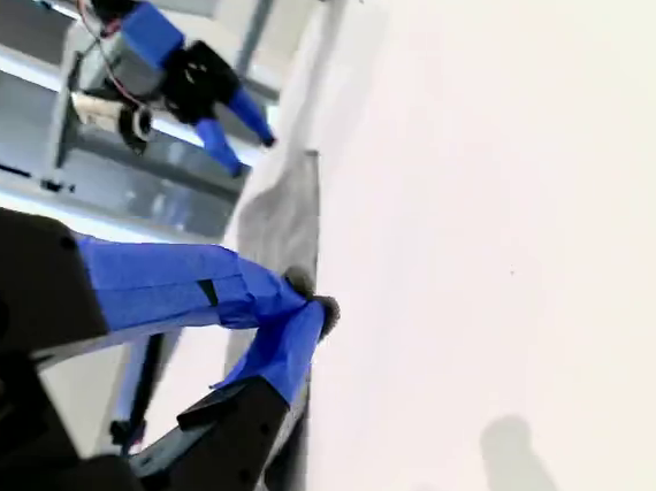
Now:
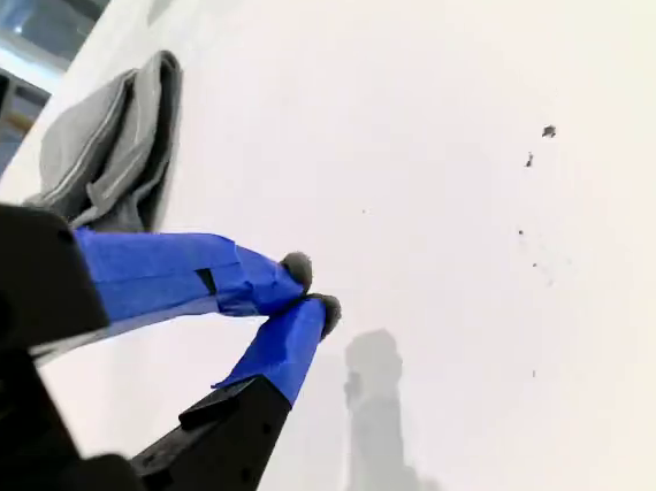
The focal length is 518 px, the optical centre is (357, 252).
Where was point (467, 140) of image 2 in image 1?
[620, 166]
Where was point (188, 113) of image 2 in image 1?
[329, 236]
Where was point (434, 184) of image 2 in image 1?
[594, 220]
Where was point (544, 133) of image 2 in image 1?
out of view
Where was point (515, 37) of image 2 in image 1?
[641, 56]
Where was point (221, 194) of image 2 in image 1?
[371, 297]
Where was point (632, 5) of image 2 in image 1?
out of view
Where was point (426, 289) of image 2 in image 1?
[618, 329]
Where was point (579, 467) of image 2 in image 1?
out of view
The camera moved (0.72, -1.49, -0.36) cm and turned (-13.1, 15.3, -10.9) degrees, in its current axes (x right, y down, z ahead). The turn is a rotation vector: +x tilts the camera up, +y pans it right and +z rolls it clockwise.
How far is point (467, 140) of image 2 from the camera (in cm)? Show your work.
Match in image 1: (620, 166)
Lens distortion: small
With the camera's turn undone = (620, 166) rotated by (13.1, -15.3, 10.9) degrees = (494, 90)
Shift in y = 90 - 140 = -50 px
Pixels from centre = 90 - 252 = -162 px
Depth = (focal length · move down - pixels from centre · move ahead) / shift = (518 · (-1.49) - (-162) · (-0.36)) / (-50) = (-771.82 - 58.32) / (-50) = -830.14 / (-50) = 16.6 cm
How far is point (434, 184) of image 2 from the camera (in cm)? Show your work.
Match in image 1: (594, 220)
Lens distortion: small
With the camera's turn undone = (594, 220) rotated by (13.1, -15.3, 10.9) degrees = (459, 136)
Shift in y = 136 - 184 = -48 px
Pixels from centre = 136 - 252 = -116 px
Depth = (focal length · move down - pixels from centre · move ahead) / shift = (518 · (-1.49) - (-116) · (-0.36)) / (-48) = (-771.82 - 41.76) / (-48) = -813.58 / (-48) = 16.9 cm
